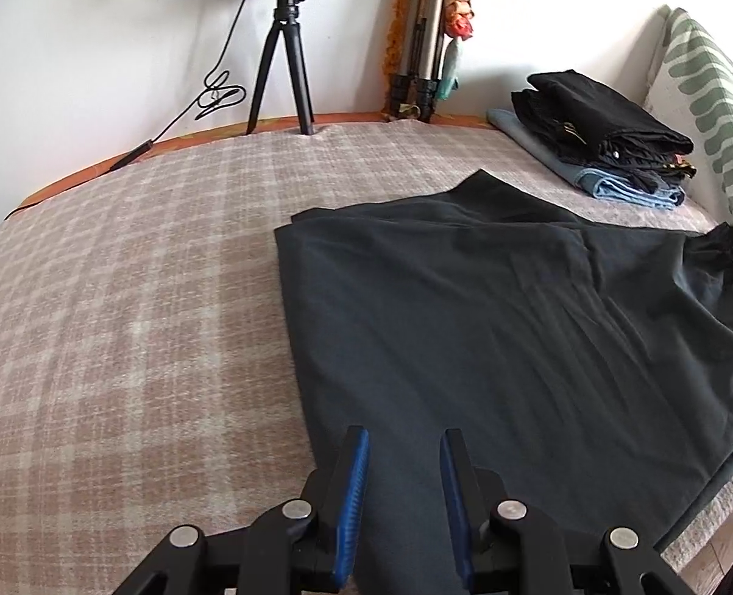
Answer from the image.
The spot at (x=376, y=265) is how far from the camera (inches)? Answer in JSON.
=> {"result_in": 8.8}
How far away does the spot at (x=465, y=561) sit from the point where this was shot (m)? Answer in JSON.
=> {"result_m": 0.059}
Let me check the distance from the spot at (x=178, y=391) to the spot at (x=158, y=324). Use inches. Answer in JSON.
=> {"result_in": 2.2}
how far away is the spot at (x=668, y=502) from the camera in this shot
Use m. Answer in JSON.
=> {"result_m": 0.117}
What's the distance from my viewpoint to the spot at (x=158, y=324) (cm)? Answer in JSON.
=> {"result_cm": 20.2}
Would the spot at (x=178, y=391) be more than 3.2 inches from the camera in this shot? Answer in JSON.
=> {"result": true}
